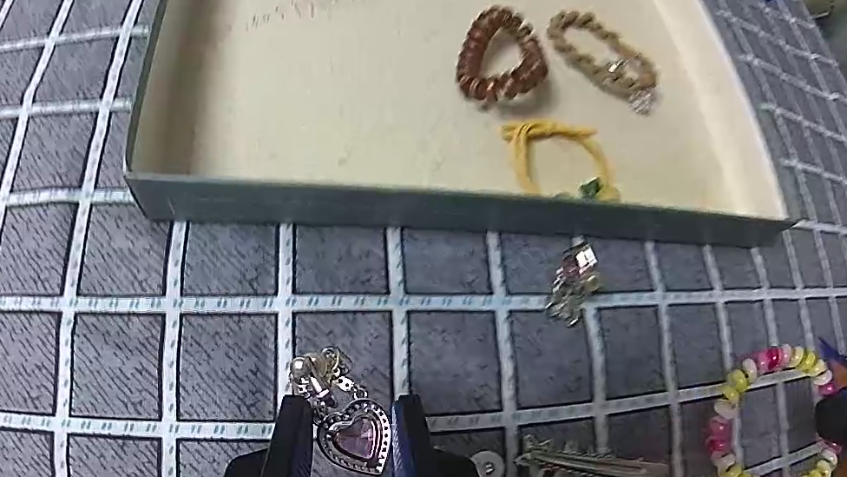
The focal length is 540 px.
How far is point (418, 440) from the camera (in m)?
0.10
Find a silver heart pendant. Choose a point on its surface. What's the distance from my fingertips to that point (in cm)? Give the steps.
Where the fingertips would meet: pixel (352, 414), depth ≈ 13.1 cm
Silver heart pendant: pixel (354, 439), depth ≈ 12.9 cm
Forward = object depth − fingertip depth = 12.9 − 13.1 = -0.2 cm
Right of the fingertips ≈ 0.0 cm
Down from the fingertips ≈ 0.6 cm
Straight-line distance = √(forward² + right² + down²) = √((-0.2)² + 0.0² + 0.6²) = 0.6 cm
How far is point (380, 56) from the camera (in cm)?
22.4
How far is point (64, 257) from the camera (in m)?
0.18
